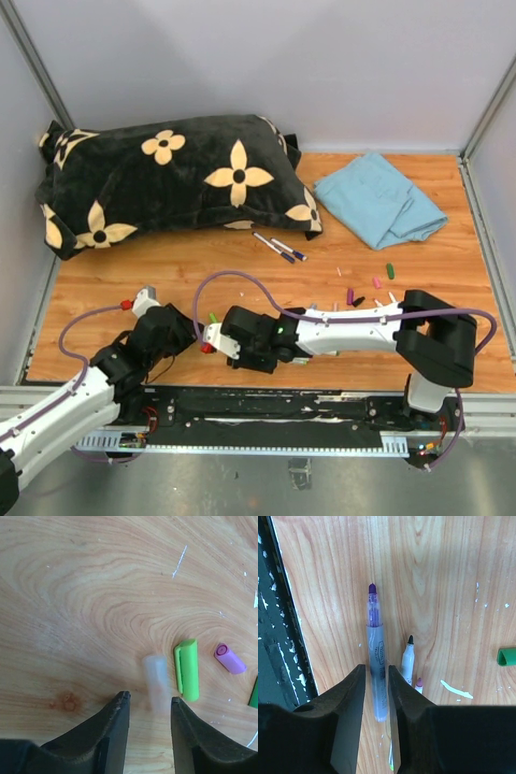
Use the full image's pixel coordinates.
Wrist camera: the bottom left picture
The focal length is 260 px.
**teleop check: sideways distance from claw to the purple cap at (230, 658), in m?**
0.060 metres right

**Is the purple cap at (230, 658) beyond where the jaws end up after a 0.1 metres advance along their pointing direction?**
no

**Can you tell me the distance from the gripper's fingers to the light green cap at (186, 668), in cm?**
3.8 centimetres

